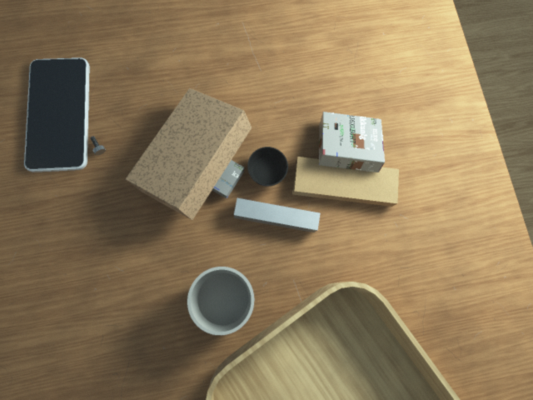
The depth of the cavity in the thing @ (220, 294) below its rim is 5.4 cm.
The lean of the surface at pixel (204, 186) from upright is 18°.
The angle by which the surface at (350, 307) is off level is 0°.
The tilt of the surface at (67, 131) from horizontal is 0°.
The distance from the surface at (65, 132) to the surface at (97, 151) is 5.1 cm.
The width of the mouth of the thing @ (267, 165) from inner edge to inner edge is 4.9 cm.
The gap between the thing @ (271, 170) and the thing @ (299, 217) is 2.2 cm.
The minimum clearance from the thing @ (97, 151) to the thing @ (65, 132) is 0.5 cm.
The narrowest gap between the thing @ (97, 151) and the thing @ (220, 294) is 20.5 cm.
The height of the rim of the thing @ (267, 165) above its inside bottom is 1.8 cm.
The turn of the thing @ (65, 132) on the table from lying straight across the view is 86°.
